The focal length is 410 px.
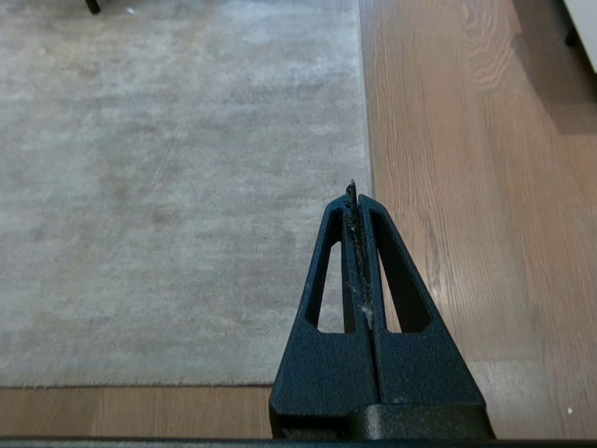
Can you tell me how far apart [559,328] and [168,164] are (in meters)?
0.859

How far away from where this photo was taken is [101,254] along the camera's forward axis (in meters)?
0.834

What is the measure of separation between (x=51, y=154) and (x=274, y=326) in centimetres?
67.3

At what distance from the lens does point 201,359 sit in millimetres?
722

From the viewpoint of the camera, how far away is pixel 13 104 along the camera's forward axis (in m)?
1.041

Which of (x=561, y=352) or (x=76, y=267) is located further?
(x=76, y=267)

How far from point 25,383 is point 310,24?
1043mm

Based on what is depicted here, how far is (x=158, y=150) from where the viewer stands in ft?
3.082

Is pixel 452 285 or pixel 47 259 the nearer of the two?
pixel 452 285

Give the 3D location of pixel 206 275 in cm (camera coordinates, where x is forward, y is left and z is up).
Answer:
(79.4, 17.9, -10.3)

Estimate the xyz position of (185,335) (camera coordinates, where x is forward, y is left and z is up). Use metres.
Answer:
(0.746, 0.209, -0.206)

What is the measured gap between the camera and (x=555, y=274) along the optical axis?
0.732 meters

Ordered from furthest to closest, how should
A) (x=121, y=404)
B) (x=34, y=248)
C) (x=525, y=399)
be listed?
(x=34, y=248), (x=121, y=404), (x=525, y=399)

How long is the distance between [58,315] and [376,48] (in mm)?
946

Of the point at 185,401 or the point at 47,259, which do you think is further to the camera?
the point at 47,259

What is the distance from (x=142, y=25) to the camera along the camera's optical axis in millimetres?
1139

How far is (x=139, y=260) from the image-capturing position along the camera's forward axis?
0.822 metres

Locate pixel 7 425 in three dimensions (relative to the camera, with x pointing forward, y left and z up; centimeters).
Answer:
(72.8, 51.6, -35.9)

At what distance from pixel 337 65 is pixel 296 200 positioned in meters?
0.403

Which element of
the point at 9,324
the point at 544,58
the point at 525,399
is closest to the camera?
the point at 525,399

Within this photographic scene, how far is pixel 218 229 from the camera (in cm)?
83.6

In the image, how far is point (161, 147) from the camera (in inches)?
37.10

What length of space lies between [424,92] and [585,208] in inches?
17.21
